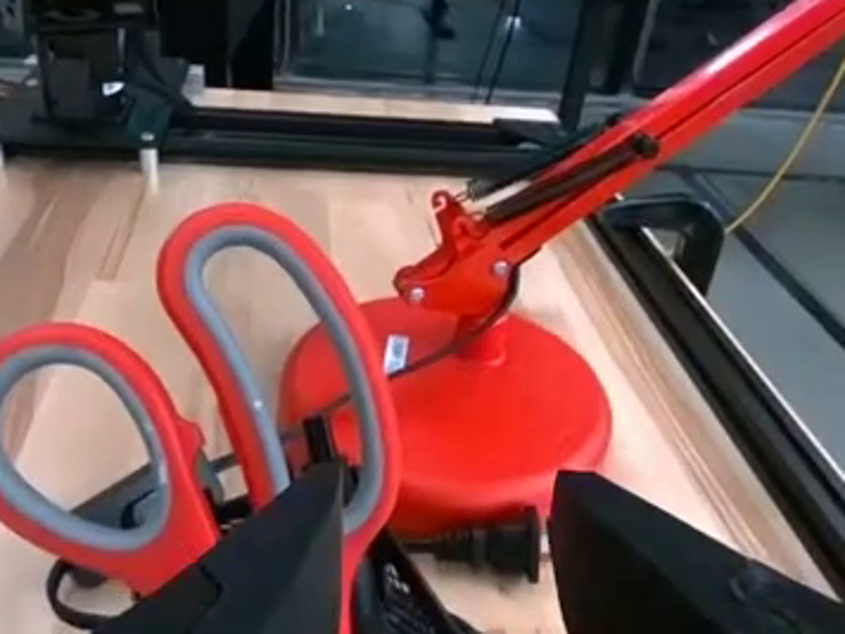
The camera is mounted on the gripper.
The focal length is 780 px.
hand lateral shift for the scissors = Left: 5.7 centimetres
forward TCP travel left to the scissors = 2.9 centimetres
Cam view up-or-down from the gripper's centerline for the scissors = Down
